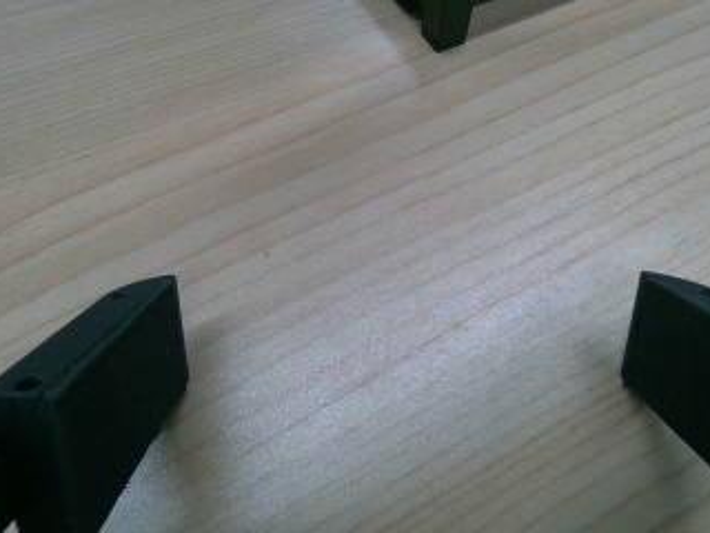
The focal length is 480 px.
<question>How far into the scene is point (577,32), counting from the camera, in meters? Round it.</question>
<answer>0.18 meters</answer>
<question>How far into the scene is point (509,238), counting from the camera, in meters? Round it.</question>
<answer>0.14 meters</answer>
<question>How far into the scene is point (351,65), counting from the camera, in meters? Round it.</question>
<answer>0.17 meters</answer>
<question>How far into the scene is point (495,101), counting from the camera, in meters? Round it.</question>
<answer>0.16 meters</answer>
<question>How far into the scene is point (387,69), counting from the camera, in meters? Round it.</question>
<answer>0.17 meters</answer>
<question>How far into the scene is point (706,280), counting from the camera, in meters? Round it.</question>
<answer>0.13 meters</answer>
